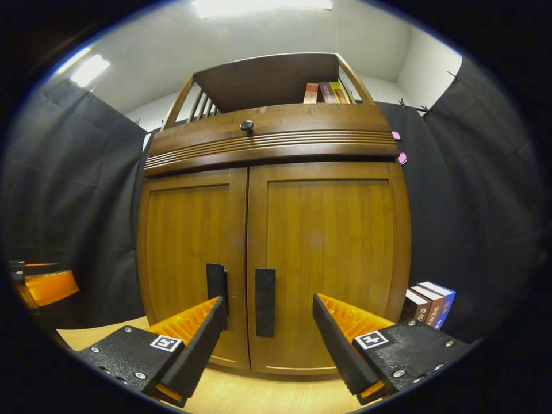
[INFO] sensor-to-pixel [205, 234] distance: 32.4 centimeters
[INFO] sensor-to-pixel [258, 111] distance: 36.0 centimeters
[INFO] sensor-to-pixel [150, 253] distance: 33.3 centimeters
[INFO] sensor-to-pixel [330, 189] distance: 29.9 centimeters
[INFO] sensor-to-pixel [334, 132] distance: 31.4 centimeters
